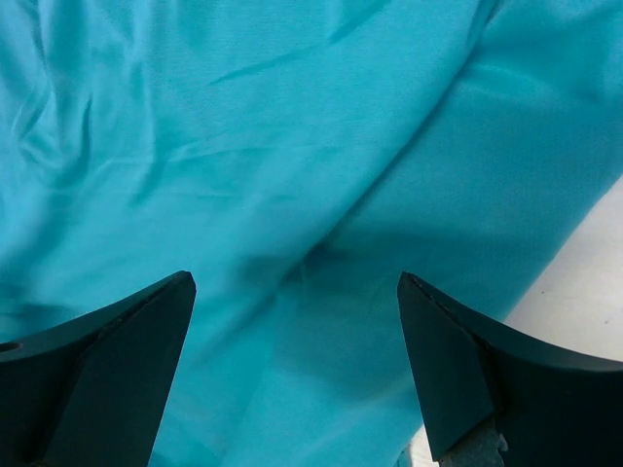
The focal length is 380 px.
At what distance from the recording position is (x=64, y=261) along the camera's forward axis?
10.63 inches

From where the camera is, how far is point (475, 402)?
82 millimetres

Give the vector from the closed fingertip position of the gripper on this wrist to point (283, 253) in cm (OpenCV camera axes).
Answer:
(-0.8, -0.9, 4.7)

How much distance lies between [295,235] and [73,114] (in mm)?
154

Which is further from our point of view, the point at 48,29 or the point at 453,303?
the point at 48,29

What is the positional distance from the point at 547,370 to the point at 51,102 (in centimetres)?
27.5

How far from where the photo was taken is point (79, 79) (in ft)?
0.696

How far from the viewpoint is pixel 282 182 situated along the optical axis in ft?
0.608

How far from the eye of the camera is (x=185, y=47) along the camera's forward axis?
0.596 ft

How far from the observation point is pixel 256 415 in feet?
0.777

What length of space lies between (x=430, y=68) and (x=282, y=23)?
67 millimetres

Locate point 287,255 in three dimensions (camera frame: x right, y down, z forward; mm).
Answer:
(-12, 8, 197)

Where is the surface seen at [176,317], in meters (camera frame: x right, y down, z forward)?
(-0.047, 0.027, 0.131)

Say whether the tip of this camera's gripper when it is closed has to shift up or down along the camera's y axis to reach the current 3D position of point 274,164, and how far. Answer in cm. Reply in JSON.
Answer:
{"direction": "up", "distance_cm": 5.3}

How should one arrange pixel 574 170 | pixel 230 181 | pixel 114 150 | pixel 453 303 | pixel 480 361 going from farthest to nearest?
pixel 114 150 > pixel 230 181 > pixel 574 170 > pixel 453 303 > pixel 480 361

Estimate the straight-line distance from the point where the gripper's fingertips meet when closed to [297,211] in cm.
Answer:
4.7

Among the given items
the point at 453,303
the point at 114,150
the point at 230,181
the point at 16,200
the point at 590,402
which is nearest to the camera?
the point at 590,402

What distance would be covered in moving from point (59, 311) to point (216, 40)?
0.799 feet

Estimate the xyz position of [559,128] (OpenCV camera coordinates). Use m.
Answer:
(0.089, -0.040, 0.136)

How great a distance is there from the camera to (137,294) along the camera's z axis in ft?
0.377

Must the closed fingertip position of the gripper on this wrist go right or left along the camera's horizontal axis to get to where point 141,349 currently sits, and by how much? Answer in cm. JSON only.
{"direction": "left", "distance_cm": 4.0}

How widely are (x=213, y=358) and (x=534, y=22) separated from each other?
234 millimetres

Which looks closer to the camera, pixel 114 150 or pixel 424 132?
pixel 424 132

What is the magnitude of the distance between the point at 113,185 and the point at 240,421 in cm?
16.9

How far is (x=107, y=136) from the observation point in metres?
0.218

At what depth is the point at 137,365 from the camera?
10.2 cm

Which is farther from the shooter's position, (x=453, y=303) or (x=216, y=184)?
(x=216, y=184)
